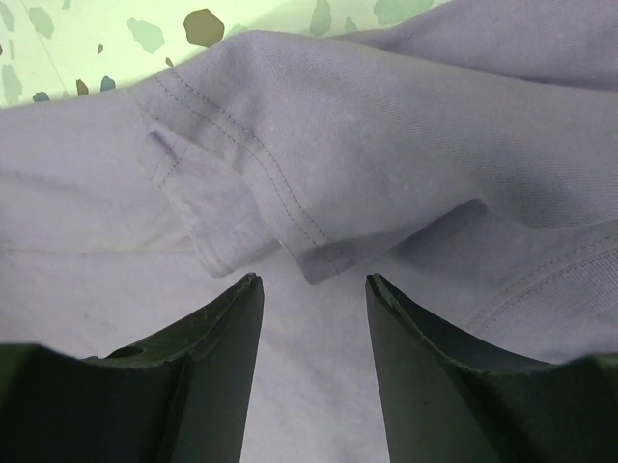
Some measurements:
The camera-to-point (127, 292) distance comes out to 249 mm.
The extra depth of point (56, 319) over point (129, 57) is 116 mm.
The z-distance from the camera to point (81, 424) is 43 mm.
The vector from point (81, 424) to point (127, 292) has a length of 228 mm.
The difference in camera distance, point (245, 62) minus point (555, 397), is 94 mm.
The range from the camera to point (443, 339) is 85 mm.
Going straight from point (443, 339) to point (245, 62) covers 111 mm.
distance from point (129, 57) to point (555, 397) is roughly 215 mm
